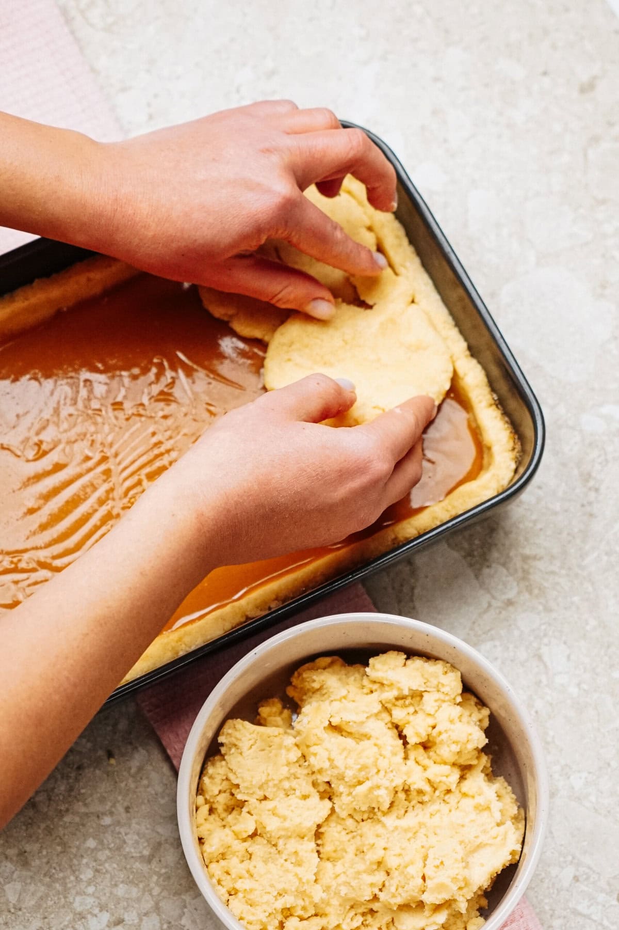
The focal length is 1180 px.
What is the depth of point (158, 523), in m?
0.516
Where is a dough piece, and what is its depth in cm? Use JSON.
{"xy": [364, 356], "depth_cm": 64.2}
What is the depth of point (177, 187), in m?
0.593
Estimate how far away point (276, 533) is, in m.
0.561
